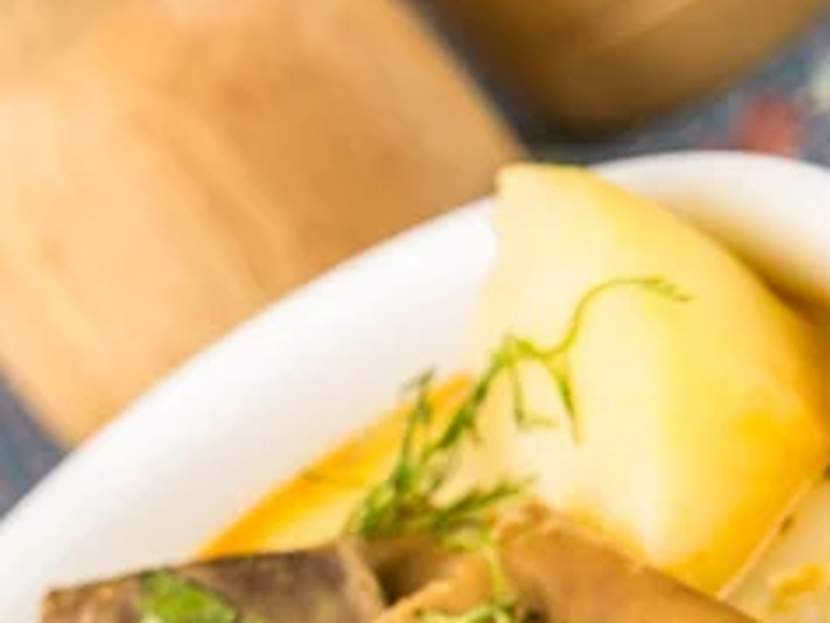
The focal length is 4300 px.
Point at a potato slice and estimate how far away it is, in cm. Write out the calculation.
Location: (649, 379)
Endpoints: (509, 169), (761, 547)
Size in the image = sqrt((761 - 509)^2 + (547 - 169)^2) = 454 px
True size: about 4.4 cm
Depth = focal length * true size / size in the image = 4300 * 4.4 / 454 = 41.7 cm
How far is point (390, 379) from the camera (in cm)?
46.1
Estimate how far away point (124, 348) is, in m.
0.560
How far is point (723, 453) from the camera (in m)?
0.413
